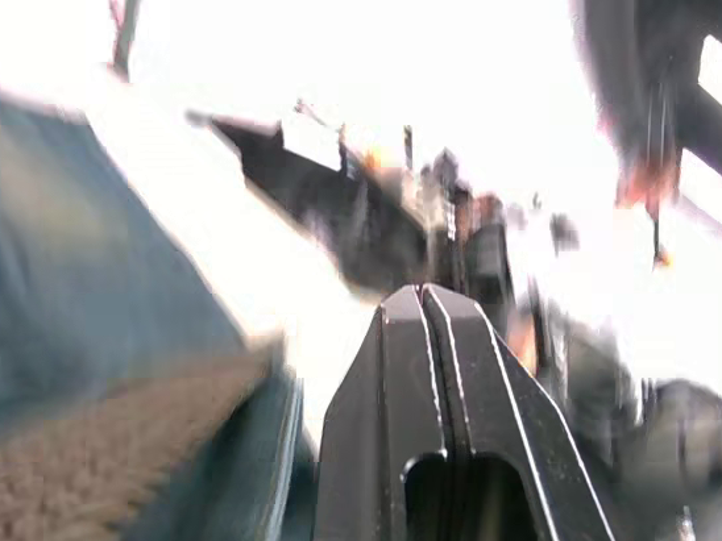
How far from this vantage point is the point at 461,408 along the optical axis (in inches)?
2.53

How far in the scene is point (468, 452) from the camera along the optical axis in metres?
0.06

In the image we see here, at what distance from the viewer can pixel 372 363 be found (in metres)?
0.07

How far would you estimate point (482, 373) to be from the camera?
0.07m
